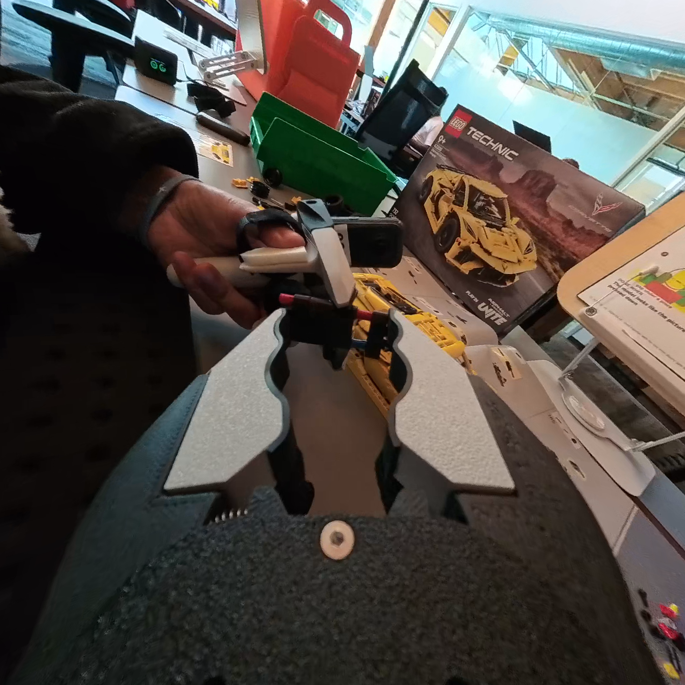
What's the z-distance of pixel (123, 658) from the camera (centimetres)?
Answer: 3.8 cm.
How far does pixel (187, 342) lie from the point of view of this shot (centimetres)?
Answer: 21.6 cm.
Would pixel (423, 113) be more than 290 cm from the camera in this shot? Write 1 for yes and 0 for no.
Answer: 0
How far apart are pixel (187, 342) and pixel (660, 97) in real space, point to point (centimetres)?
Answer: 518.9 cm.
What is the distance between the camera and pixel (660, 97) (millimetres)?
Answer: 3046 mm.
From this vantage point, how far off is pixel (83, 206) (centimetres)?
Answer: 22.2 cm.
